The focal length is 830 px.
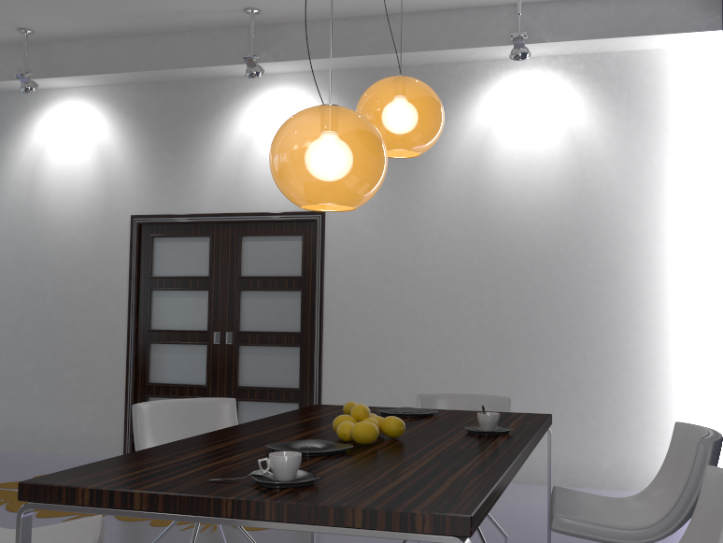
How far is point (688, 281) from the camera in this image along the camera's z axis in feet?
19.0

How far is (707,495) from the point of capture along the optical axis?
2.21 metres

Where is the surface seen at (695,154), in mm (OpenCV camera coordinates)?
(2393, -837, 5827)

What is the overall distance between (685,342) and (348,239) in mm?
2643

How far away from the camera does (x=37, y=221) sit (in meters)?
7.49

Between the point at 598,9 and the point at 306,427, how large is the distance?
408 centimetres

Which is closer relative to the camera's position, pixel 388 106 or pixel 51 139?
pixel 388 106

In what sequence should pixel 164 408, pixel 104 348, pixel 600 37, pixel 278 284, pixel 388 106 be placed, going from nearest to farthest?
1. pixel 388 106
2. pixel 164 408
3. pixel 600 37
4. pixel 278 284
5. pixel 104 348

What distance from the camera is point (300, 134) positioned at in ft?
7.79

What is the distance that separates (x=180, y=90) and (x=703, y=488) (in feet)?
19.3

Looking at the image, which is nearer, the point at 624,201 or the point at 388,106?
the point at 388,106

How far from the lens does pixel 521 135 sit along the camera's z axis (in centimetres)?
622

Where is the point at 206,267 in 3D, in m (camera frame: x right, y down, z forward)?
(-1.29, -0.03, 6.99)

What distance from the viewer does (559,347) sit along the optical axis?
6.03m

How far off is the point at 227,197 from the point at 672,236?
139 inches

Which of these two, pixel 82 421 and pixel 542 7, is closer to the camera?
pixel 542 7

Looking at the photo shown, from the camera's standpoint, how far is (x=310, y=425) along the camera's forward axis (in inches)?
126

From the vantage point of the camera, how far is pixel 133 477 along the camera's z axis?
2137mm

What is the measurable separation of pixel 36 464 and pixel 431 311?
3.39 meters

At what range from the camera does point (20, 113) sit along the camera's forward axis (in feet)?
25.0

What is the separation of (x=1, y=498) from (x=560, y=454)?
3.83 meters

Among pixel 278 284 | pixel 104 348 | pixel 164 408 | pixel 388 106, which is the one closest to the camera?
pixel 388 106

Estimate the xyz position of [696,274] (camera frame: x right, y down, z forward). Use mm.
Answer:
(2381, 20, 5774)
